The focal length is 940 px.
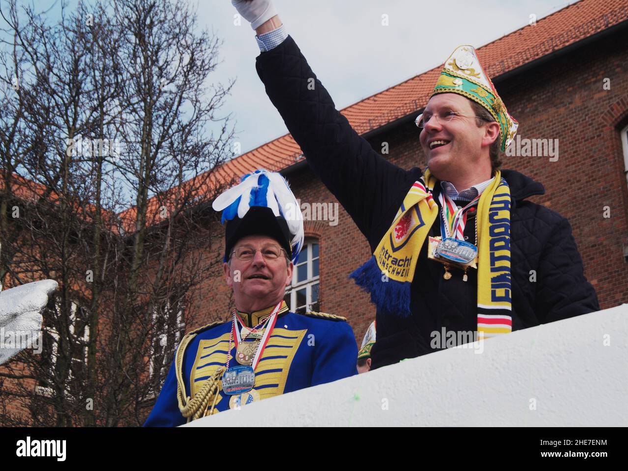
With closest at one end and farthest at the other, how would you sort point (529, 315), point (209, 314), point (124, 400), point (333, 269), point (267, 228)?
point (529, 315) < point (267, 228) < point (124, 400) < point (209, 314) < point (333, 269)

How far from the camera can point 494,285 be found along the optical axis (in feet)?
9.95

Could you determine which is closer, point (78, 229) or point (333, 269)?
point (78, 229)

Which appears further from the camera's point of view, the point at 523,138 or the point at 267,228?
the point at 523,138

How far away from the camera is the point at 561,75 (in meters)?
15.0

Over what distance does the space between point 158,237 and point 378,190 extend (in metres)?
9.84

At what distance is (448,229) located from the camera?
3267 mm

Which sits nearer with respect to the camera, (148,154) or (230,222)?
(230,222)

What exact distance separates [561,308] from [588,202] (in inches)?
451

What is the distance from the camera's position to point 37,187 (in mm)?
12546

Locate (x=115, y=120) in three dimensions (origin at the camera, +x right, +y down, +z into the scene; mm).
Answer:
(-2702, -1563, 12775)

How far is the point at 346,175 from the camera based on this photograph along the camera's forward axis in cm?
335

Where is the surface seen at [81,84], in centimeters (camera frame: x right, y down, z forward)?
(-313, -203, 1259)

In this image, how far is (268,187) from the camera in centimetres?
434

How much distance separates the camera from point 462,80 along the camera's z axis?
11.9 feet

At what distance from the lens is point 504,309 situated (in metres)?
2.97

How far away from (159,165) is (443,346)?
1014cm

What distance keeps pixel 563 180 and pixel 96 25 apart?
23.8 feet

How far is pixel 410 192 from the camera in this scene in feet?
10.9

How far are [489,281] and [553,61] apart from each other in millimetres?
12852

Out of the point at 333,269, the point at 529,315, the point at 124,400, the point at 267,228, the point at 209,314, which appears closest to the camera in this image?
the point at 529,315

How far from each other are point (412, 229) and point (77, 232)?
31.2ft

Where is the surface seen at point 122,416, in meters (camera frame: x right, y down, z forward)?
(-2.23, 2.11, 10.90)
